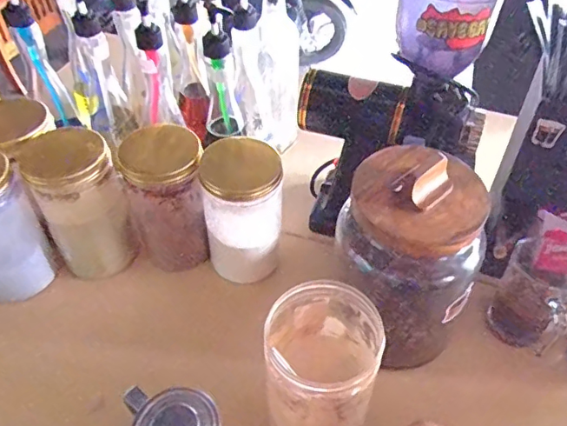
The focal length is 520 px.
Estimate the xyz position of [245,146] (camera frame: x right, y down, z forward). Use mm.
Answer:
(-42, -74, 583)

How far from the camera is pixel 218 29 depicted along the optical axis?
58.9cm

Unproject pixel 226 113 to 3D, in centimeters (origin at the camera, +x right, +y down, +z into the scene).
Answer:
(-7.3, -12.7, 67.2)

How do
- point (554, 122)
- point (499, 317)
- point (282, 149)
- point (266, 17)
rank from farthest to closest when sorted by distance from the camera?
point (282, 149) > point (266, 17) > point (499, 317) > point (554, 122)

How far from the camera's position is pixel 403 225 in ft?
1.494

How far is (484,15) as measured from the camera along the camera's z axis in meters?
0.474

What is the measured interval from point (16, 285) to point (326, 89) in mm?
420

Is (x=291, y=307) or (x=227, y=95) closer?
(x=291, y=307)

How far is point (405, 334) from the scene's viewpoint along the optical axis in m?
0.557

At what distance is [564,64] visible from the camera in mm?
501

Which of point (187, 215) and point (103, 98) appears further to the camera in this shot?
point (103, 98)

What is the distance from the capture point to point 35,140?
1.994ft

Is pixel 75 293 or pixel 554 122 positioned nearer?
pixel 554 122

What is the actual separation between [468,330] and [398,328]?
118 millimetres

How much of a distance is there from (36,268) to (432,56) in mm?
501

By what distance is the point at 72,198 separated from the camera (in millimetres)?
571

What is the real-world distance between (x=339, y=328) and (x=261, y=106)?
0.408 metres

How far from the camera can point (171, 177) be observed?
0.575 meters

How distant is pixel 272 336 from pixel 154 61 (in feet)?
1.214

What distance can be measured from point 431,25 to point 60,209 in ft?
1.394

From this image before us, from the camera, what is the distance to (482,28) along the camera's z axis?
19.20 inches

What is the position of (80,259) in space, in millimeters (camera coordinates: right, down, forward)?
(-240, 55, 637)

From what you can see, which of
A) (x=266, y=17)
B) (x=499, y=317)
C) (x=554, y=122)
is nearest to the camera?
(x=554, y=122)
